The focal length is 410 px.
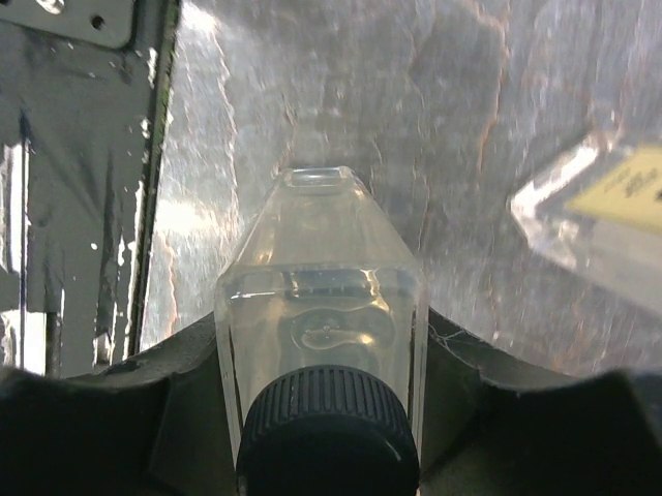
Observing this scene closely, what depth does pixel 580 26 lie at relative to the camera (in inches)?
8.97

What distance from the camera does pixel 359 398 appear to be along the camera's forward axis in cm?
8.2

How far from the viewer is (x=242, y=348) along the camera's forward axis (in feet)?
0.327

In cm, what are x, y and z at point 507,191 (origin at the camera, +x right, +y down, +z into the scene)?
(11.1, -3.6, 25.4)

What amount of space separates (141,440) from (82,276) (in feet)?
0.707

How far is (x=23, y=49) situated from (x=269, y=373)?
210mm

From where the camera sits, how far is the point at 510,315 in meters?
0.284

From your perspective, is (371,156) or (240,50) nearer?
(240,50)

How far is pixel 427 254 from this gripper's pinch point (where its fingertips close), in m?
0.129

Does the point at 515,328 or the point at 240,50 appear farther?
the point at 515,328

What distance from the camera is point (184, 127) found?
219 mm

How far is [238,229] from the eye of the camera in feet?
0.791

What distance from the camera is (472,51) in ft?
0.738

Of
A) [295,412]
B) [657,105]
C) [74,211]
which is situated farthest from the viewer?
[657,105]

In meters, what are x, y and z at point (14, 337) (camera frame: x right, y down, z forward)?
(-0.191, 0.053, 0.241)

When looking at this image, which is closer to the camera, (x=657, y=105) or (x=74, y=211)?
(x=74, y=211)

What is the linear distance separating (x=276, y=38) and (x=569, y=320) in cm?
27.2

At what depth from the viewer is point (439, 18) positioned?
0.714 ft

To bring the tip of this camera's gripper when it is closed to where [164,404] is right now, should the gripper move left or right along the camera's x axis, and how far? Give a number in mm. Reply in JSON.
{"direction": "left", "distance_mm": 25}

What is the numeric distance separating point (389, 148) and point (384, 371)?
0.548 ft

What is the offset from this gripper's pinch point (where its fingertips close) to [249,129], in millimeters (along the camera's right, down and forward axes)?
(-43, -83, 74)

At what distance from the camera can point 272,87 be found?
218 millimetres

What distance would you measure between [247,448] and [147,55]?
0.203 m

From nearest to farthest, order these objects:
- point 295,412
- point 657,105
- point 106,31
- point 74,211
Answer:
point 295,412 → point 106,31 → point 74,211 → point 657,105

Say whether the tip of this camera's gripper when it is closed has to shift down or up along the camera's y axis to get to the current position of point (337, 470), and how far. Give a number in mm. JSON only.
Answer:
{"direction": "down", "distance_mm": 26}

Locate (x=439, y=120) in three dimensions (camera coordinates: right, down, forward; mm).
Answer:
(63, -75, 235)

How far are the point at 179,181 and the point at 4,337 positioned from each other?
144 millimetres
